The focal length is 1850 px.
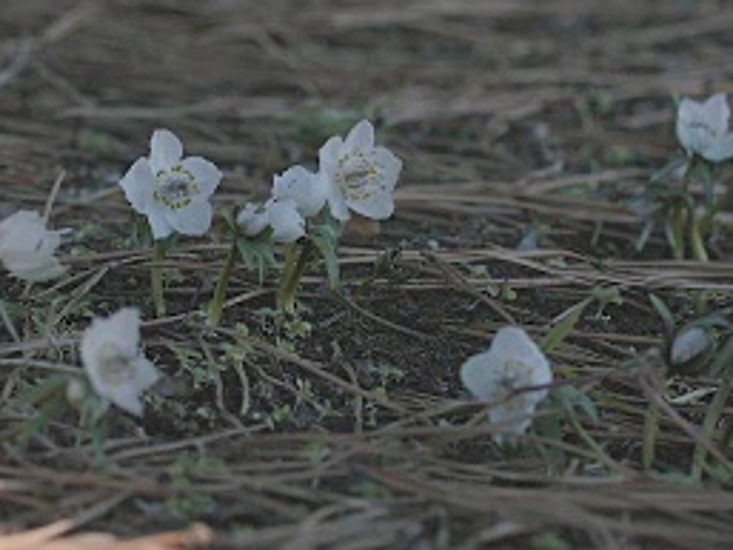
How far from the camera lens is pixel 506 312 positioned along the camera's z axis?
245 centimetres

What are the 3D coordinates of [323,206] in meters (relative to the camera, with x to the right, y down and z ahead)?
(-0.05, -0.08, 2.29)

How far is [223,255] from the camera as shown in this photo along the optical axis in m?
2.47

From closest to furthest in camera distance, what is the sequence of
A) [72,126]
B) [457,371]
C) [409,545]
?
[409,545] → [457,371] → [72,126]

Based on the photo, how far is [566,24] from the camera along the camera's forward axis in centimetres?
380

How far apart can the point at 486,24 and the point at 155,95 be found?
81 cm

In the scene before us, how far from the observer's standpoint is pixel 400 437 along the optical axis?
2122mm

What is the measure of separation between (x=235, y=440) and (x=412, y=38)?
1749 mm

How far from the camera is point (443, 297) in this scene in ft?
8.14

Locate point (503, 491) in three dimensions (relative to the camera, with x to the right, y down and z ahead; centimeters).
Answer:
(15, 23, 200)

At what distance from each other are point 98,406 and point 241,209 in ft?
1.17

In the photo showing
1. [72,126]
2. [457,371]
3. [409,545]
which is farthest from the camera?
[72,126]

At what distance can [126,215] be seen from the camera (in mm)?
2678

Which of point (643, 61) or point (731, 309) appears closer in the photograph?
point (731, 309)

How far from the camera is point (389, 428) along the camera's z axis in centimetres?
213

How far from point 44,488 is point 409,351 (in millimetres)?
564

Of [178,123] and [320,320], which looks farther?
[178,123]

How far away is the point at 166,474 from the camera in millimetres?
2022

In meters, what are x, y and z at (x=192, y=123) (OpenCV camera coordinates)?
(-0.30, -0.26, 3.15)

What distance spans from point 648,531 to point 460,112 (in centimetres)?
142

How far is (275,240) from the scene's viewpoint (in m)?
2.24

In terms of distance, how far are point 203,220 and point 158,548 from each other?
0.53 metres
